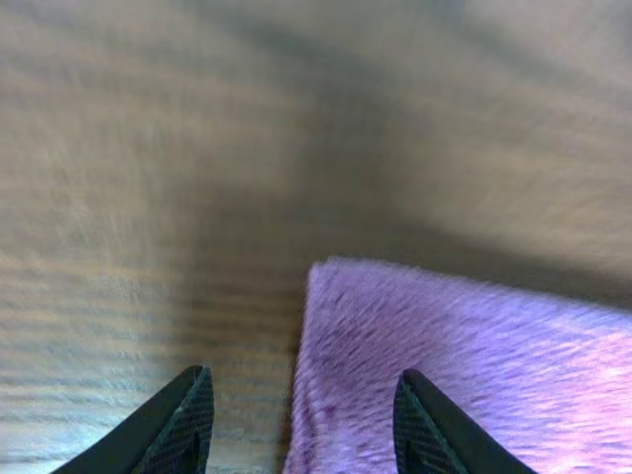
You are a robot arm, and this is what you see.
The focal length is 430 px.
In gripper-forward terms, how far away is the purple cloth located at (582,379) from the tips?
A. 7.0 cm
B. 2.9 cm
C. 4.5 cm
D. 10.9 cm
Answer:
C.
how far left or right do the fingers have to go to be in line with the purple cloth
A. 10.3 cm to the left
B. 10.3 cm to the right
Answer:
B.
